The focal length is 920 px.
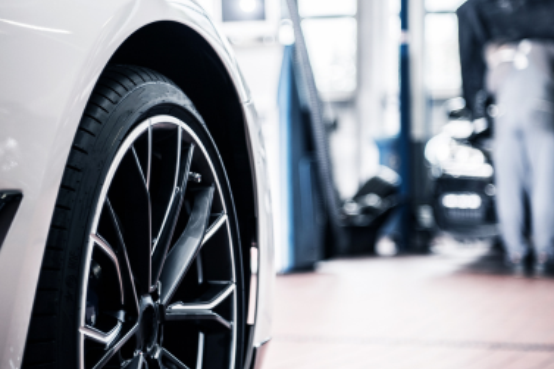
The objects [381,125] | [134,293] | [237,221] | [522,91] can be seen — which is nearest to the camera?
[134,293]

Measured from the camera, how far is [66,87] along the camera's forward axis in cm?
132

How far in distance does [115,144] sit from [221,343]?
0.62 meters

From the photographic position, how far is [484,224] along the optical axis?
24.2 ft

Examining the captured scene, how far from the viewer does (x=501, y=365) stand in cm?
369

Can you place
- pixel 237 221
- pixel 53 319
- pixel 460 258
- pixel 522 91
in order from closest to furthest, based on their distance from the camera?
pixel 53 319 → pixel 237 221 → pixel 522 91 → pixel 460 258

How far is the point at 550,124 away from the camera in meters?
6.92

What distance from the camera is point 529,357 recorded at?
3.86 meters

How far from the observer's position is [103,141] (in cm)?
145

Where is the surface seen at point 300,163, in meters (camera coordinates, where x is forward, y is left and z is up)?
(7.39, -0.19, 0.17)

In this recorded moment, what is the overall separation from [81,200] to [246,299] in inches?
28.6

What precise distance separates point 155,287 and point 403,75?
7986 millimetres

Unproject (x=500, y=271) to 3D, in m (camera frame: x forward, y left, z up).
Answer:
(7.54, -1.81, -0.70)

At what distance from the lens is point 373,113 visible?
1526 centimetres

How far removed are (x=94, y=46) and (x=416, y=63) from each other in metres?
13.7

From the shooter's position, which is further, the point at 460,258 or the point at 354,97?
the point at 354,97

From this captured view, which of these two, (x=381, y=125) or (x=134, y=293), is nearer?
(x=134, y=293)

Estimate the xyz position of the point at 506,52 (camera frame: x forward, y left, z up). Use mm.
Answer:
(7210, -1791, 1034)

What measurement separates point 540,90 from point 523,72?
182 mm

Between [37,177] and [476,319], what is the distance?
398 centimetres

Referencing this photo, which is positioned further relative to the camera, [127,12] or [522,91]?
[522,91]

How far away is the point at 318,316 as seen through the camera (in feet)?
16.6

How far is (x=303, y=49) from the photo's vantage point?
7750 millimetres
